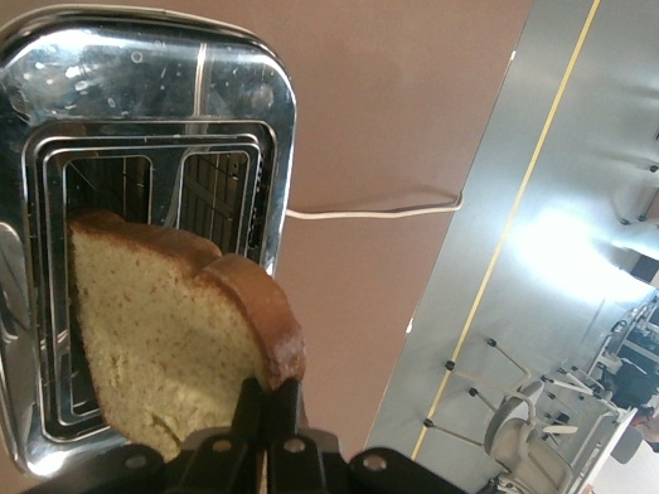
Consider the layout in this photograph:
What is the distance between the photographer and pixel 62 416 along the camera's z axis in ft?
0.79

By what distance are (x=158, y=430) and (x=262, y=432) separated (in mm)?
81

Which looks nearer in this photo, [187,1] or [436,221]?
[187,1]

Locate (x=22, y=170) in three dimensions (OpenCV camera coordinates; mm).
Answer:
(-118, -29, 179)

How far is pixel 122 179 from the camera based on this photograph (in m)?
0.23

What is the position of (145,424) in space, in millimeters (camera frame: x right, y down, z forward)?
(-78, 75, 203)

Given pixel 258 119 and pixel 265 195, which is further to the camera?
pixel 265 195

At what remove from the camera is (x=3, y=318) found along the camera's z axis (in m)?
0.20

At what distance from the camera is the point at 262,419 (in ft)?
0.45

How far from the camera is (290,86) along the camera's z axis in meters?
0.25

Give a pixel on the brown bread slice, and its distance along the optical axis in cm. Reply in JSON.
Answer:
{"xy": [166, 329], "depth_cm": 17.6}

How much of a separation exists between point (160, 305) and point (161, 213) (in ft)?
0.22

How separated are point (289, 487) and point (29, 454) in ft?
0.67

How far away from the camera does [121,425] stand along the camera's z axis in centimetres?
22.1

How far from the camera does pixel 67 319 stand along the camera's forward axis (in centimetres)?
22.0

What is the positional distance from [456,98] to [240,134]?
49.8 cm

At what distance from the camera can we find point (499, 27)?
0.66 metres

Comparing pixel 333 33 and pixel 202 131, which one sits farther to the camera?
pixel 333 33
